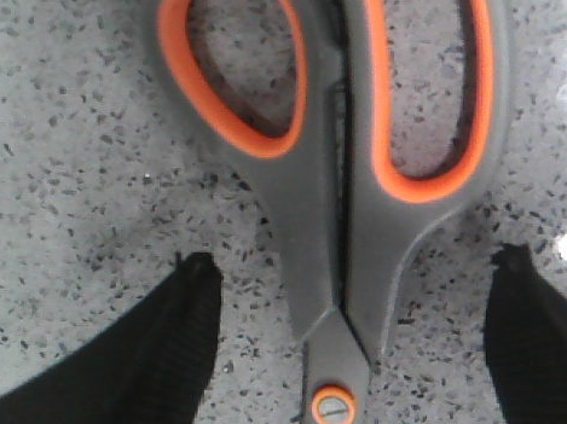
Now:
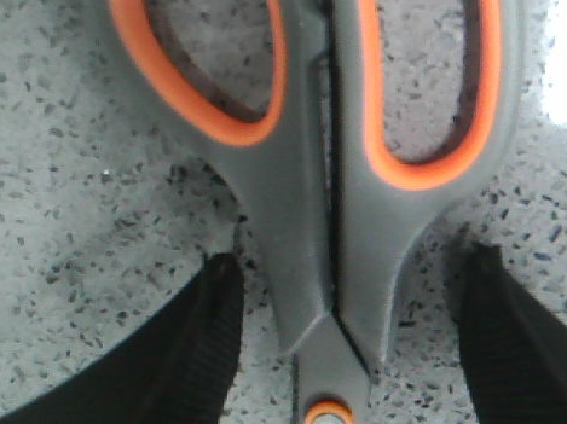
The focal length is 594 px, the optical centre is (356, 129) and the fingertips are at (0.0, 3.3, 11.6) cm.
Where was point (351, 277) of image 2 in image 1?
[356, 277]
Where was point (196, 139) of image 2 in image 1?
[225, 149]
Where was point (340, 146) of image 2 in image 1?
[351, 161]
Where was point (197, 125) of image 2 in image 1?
[226, 137]
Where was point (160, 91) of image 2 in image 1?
[195, 106]
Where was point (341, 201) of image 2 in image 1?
[350, 209]
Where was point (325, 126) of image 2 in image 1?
[339, 142]
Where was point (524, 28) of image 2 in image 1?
[515, 63]
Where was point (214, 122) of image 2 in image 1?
[242, 136]
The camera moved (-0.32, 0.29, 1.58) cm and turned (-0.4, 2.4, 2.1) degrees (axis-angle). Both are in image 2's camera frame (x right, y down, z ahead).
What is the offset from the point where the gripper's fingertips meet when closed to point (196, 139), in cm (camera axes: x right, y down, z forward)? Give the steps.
In image 1: (225, 149)
Lens distortion: small
With the camera's turn undone = (225, 149) rotated by (0.4, -2.4, -2.1) degrees = (199, 150)
Disparity in y = 150 - 139 = 11 px
Pixels from centre = 150 - 129 = 21 px
Depth = (focal length * move down - pixels from centre * move ahead) / disparity = (594 * 0.29 - 21 * 1.58) / 11 = (172.26 - 33.18) / 11 = 139.08 / 11 = 12.6 cm
Right of the camera = (x - centre x) * depth / focal length = (196 - 356) * 12.6 / 594 = -3.4 cm
Down from the camera = (y - centre y) * depth / focal length = (139 - 129) * 12.6 / 594 = 0.2 cm
From the fingertips = (right, down, depth) - fingertips = (-3.4, 0.2, 12.6) - (0.0, 3.3, 11.6) = (-3.4, -3.1, 1.0) cm
Between the fingers? no
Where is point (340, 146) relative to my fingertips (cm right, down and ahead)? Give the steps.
In image 1: (351, 161)
Lens distortion: small
With the camera's turn undone = (351, 161) rotated by (0.4, -2.4, -2.1) degrees = (327, 157)
Disparity in x = 327 - 340 = -13 px
Pixels from centre = 327 - 356 = -29 px
Depth = (focal length * move right - pixels from centre * move ahead) / disparity = (594 * (-0.32) - (-29) * 1.58) / (-13) = (-190.08 - (-45.82)) / (-13) = -144.26 / (-13) = 11.1 cm
Right of the camera = (x - centre x) * depth / focal length = (340 - 356) * 11.1 / 594 = -0.3 cm
Down from the camera = (y - centre y) * depth / focal length = (146 - 129) * 11.1 / 594 = 0.3 cm
From the fingertips = (right, down, depth) - fingertips = (-0.3, 0.3, 11.1) - (0.0, 3.3, 11.6) = (-0.3, -3.0, -0.5) cm
Between the fingers? no
